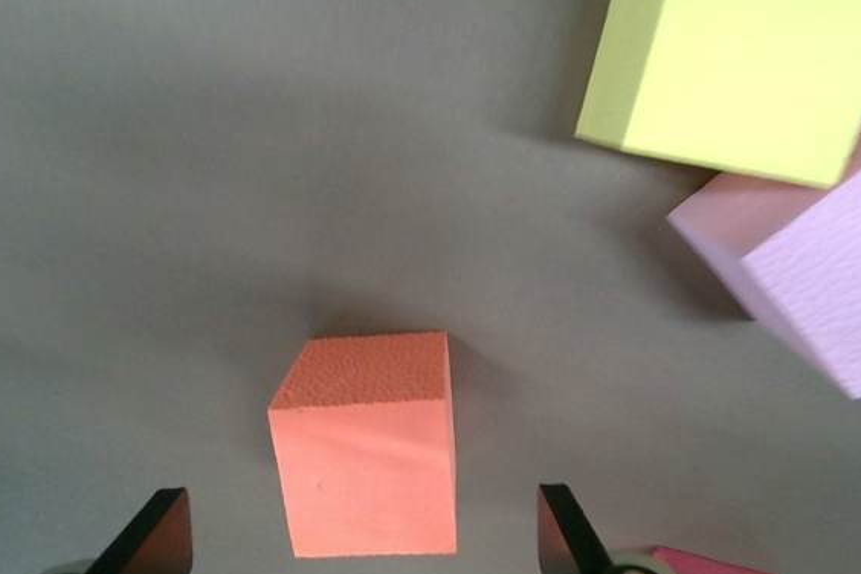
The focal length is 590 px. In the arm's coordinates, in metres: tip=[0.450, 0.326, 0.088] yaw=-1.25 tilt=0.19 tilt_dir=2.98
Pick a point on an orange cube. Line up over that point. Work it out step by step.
Orange cube: at (367, 443)
Going straight down, the gripper lands at: (377, 441)
Gap right in the picture ≈ -0.003 m
Gap up in the picture ≈ -0.001 m
Picture right, in the arm's axes = (cos(yaw), sin(yaw)) = (cos(-1.25), sin(-1.25)) = (0.315, -0.949)
Picture up, in the arm's axes = (-sin(yaw), cos(yaw)) = (0.949, 0.315)
Move = gap right * picture right + gap up * picture up = -0.003 * (0.315, -0.949) + (-0.001) * (0.949, 0.315) = (-0.002, 0.003) m
Target = tip + move = (0.450, 0.326) + (-0.002, 0.003) = (0.448, 0.329) m
Length of the move = sqrt((-0.002)^2 + 0.003^2) = 0.004 m
Lined up before moving (within 0.02 m)? 0.004 < 0.02, so yes
